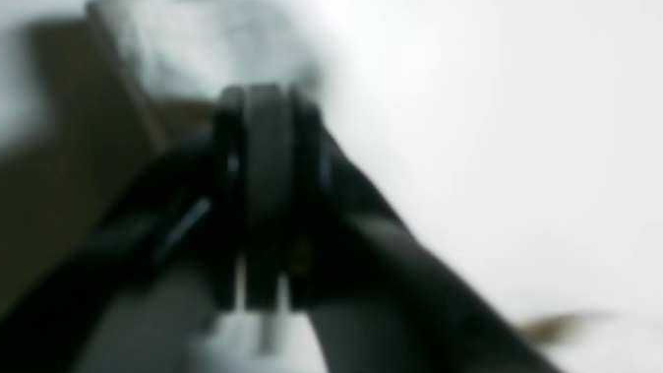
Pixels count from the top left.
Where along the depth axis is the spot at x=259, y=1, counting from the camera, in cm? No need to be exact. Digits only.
16
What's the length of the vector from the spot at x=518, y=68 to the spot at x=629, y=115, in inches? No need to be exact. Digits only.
4
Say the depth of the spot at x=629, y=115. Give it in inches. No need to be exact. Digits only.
12
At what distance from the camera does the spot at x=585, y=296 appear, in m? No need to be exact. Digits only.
0.29
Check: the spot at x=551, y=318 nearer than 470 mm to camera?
yes
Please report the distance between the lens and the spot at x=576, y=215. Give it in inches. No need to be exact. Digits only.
11
